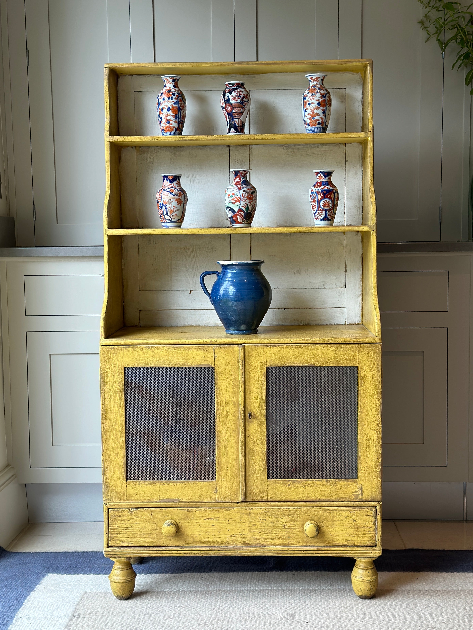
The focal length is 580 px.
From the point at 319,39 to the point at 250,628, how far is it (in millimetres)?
2197

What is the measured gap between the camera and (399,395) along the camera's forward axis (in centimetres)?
235

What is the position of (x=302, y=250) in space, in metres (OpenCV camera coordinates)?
(0.24, -0.24, 2.15)

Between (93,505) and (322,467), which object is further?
(93,505)

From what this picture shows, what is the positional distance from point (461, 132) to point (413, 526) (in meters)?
1.65

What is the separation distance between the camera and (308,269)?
215cm

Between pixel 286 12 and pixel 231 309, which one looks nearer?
pixel 231 309

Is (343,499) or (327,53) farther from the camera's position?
(327,53)

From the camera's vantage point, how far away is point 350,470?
1.82m

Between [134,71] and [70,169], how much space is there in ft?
2.05

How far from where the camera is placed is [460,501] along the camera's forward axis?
7.98ft

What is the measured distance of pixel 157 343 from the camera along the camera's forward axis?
181 centimetres

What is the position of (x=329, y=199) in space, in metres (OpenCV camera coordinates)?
(0.31, -0.38, 1.94)

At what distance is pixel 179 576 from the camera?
201 cm

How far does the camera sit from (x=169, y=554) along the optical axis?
6.04 ft

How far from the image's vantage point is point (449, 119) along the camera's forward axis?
2.44 meters

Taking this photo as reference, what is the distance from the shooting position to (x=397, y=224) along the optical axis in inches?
98.2

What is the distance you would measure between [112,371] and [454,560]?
140cm

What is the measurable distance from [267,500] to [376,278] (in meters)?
0.82

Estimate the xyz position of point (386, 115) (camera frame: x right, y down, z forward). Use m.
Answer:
(0.63, -0.84, 2.44)

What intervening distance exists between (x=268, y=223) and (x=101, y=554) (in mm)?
1381
